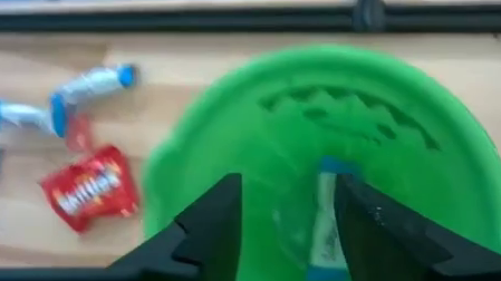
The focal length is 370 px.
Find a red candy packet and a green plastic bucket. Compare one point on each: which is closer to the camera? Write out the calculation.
Red candy packet: at (90, 190), depth ≈ 32.9 cm
Green plastic bucket: at (321, 100), depth ≈ 22.0 cm
Comparison: 22.0 < 32.9
Closer: green plastic bucket
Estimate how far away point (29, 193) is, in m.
0.37
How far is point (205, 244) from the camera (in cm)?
6.6
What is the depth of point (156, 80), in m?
0.36
